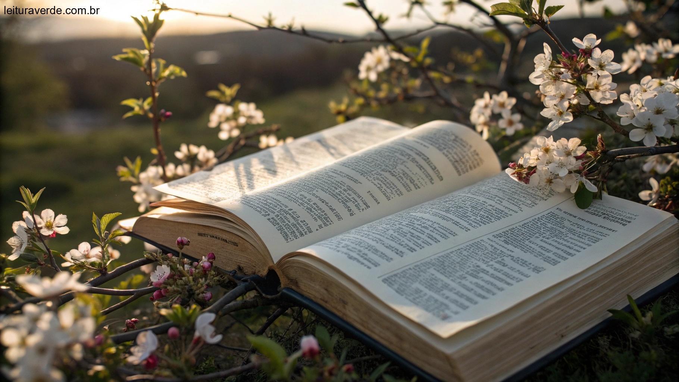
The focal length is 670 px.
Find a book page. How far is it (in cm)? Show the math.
Pixel: (482, 249)
Endpoints: (303, 251), (669, 213)
Apparent size = sqrt((669 - 303)**2 + (251 - 213)**2) = 368 px
Physical size ~ 21.0 cm
Distance = focal length * physical size / apparent size = 670 * 21.0 / 368 = 38.2 cm
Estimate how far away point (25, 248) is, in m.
0.427
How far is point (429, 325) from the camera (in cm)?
32.2
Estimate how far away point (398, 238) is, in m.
0.387
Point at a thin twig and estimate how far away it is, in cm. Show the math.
Pixel: (305, 31)
Endpoints: (164, 9), (435, 27)
Apparent size = sqrt((435 - 164)**2 + (27 - 9)**2) = 272 px
Physical size ~ 24.0 cm
Distance = focal length * physical size / apparent size = 670 * 24.0 / 272 = 59.1 cm
